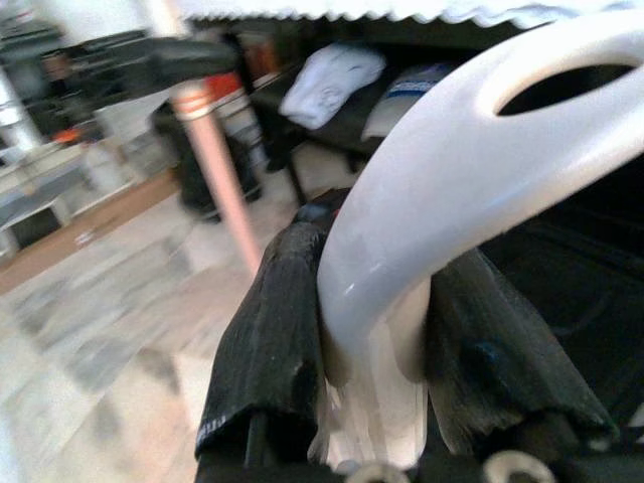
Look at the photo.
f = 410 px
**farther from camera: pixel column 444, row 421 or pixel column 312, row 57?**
pixel column 312, row 57

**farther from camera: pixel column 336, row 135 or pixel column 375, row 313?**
pixel column 336, row 135

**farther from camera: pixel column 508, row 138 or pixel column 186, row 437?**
pixel column 186, row 437

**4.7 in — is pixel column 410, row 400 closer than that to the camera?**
yes

